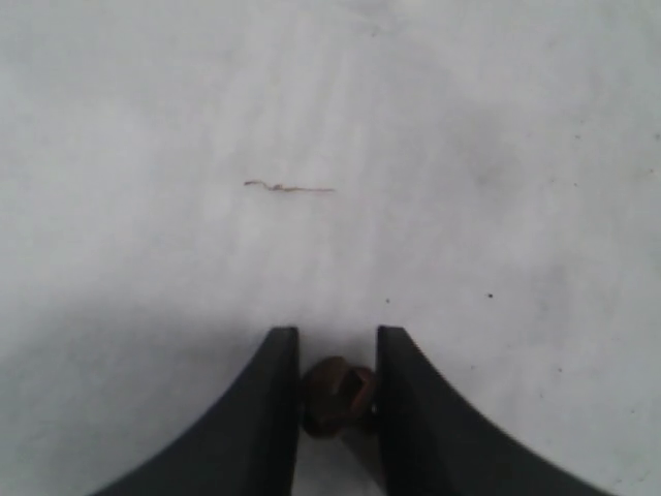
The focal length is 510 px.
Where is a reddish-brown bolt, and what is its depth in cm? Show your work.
Location: (334, 394)
Edge pixels: (339, 355), (339, 433)
Size in pixels = 433 − 355 = 78 px
Real size ≈ 1.7 cm
Depth = focal length × real size ÷ size in pixels = 510 × 1.7 ÷ 78 = 11.1 cm
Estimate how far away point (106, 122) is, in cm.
10.7
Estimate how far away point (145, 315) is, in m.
0.110
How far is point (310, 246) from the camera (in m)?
0.123
